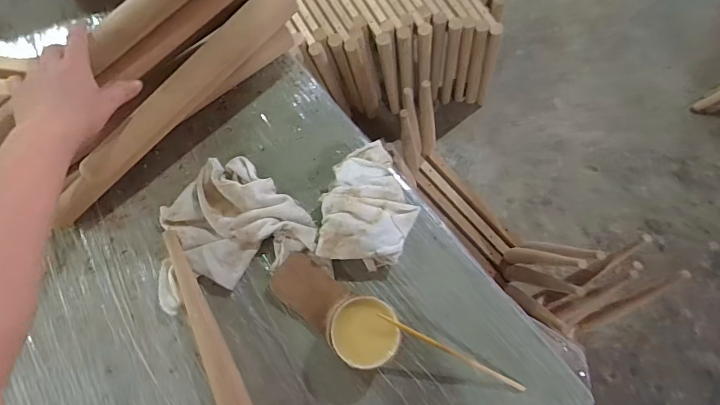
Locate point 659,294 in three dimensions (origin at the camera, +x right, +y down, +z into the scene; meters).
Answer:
(0.960, 0.296, 1.371)

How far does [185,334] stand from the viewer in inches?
18.94

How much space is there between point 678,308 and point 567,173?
544mm

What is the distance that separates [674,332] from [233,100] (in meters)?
1.555

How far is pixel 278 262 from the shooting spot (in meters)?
0.508

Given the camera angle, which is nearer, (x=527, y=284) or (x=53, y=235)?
(x=53, y=235)

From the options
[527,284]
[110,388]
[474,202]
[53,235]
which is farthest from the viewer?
[474,202]

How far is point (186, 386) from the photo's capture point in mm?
465

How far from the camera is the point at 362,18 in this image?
1142 mm

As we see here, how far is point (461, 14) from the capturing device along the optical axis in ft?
3.901

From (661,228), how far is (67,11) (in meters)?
1.821

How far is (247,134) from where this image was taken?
57.1 cm

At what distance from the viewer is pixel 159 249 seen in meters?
0.508

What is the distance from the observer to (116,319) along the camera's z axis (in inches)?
18.88

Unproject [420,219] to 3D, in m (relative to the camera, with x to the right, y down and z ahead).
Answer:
(0.079, 0.023, 0.549)

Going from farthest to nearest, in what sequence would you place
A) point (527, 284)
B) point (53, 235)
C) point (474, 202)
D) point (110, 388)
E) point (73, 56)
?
point (474, 202)
point (527, 284)
point (53, 235)
point (110, 388)
point (73, 56)

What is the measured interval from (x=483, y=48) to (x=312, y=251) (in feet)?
3.304

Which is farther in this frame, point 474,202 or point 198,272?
point 474,202

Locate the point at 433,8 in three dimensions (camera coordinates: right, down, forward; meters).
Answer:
(0.205, -0.549, 1.170)

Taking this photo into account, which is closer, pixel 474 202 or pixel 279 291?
pixel 279 291

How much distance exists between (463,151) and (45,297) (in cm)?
128.8

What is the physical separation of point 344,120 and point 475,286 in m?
0.290

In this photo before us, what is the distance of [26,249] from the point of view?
0.900 feet
